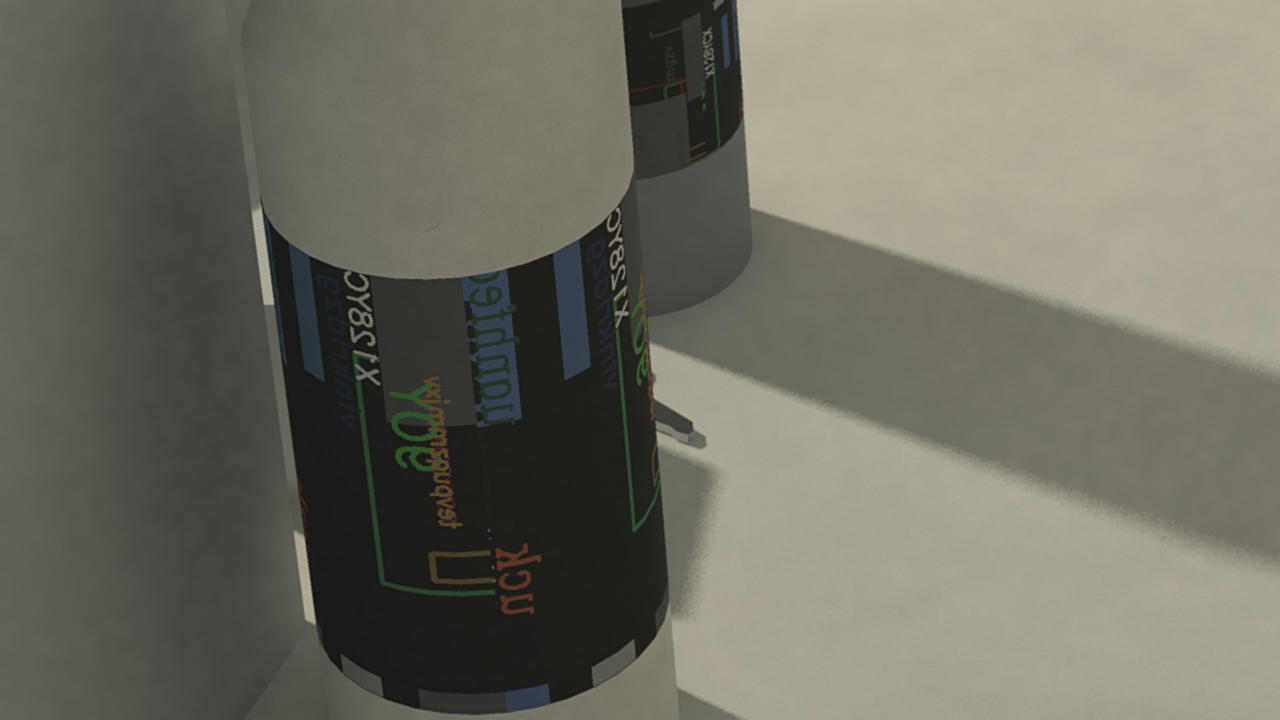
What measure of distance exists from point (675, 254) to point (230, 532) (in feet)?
0.58

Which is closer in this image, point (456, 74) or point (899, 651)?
point (456, 74)

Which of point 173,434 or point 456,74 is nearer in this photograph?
point 456,74

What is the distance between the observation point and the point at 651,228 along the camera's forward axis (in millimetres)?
1286

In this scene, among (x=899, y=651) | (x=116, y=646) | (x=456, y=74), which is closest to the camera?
(x=456, y=74)

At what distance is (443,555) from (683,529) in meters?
0.15

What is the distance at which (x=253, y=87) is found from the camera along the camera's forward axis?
1.05m

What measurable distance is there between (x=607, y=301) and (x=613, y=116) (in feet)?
0.13

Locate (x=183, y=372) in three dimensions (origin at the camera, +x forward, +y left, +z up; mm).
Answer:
(1123, 96, -3)

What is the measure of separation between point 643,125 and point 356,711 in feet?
0.65

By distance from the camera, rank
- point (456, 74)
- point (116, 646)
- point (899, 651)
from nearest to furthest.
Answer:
1. point (456, 74)
2. point (116, 646)
3. point (899, 651)

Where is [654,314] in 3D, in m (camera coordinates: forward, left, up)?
(1.300, -0.004, 0.011)

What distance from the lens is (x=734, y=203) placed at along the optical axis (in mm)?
1300

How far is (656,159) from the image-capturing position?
1.27 meters

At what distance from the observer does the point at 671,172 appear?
1.28 meters

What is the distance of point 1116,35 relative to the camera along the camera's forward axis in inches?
54.79

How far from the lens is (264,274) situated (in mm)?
1225

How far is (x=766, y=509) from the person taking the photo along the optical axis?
1.23 meters

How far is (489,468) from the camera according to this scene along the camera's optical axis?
3.538ft

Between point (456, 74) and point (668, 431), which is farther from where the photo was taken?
point (668, 431)

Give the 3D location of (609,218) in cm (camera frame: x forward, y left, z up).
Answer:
(106.6, 0.6, 2.8)

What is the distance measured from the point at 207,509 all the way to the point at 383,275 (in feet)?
0.37

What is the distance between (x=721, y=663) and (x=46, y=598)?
17.6cm
